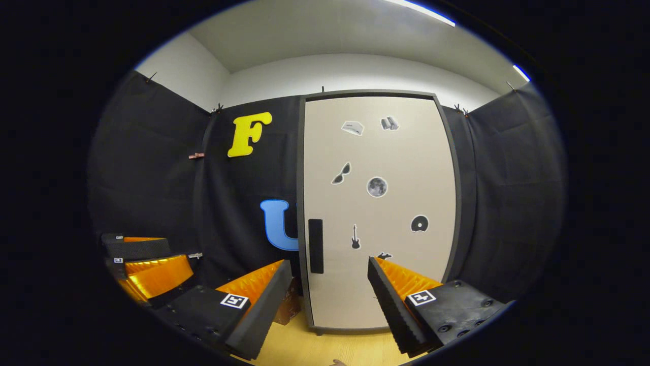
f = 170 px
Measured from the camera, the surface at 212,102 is 835 mm away.
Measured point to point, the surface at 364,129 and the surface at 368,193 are 144 mm apart.
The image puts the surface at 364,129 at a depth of 302 mm.
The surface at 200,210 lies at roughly 775 mm from the camera.
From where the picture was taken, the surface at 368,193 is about 290 mm away.
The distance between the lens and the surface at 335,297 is 287 mm.
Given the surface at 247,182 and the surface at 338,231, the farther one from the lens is the surface at 247,182.
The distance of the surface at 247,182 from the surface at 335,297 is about 730 mm.
